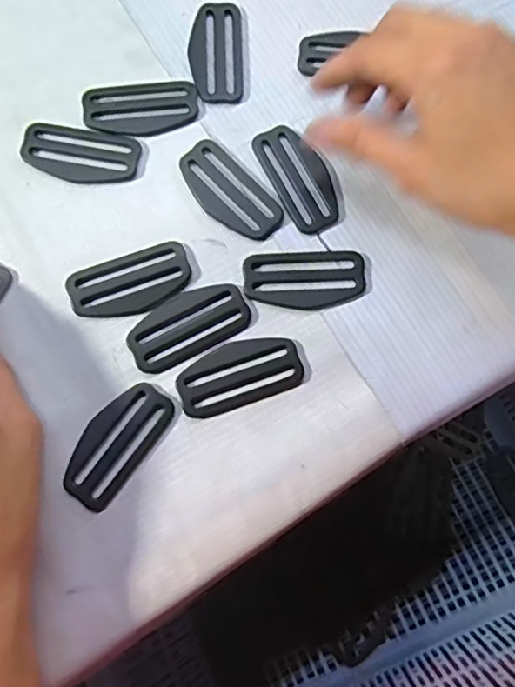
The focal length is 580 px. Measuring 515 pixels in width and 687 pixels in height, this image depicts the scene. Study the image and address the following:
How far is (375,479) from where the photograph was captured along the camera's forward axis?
1.483ft

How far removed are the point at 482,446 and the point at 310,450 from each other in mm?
234

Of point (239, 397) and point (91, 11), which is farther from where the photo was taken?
point (91, 11)

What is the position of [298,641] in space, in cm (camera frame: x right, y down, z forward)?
(2.9, 21.0, 42.2)

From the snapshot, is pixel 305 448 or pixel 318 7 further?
pixel 318 7

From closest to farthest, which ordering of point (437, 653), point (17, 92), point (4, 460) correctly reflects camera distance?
point (4, 460), point (17, 92), point (437, 653)

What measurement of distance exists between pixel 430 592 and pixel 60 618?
277mm

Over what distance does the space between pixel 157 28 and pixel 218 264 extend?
0.461 ft

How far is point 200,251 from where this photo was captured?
0.951ft

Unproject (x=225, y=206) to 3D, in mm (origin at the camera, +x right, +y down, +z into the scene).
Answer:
(-16, -70, 294)

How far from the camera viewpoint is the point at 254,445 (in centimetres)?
27.5

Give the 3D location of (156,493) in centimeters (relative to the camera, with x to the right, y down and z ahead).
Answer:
(-4.7, 6.9, 27.0)

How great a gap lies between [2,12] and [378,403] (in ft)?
0.96

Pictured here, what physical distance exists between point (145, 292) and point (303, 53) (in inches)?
6.12

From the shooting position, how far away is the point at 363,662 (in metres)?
0.42

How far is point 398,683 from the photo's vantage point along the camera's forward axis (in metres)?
0.39

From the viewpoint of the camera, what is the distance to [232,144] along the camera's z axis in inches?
11.80

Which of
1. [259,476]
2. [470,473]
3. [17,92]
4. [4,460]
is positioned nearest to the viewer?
[4,460]

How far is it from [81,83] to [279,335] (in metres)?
0.17

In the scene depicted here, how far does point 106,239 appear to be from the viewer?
289 millimetres

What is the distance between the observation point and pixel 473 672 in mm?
366

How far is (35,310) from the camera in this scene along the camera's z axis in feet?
0.93
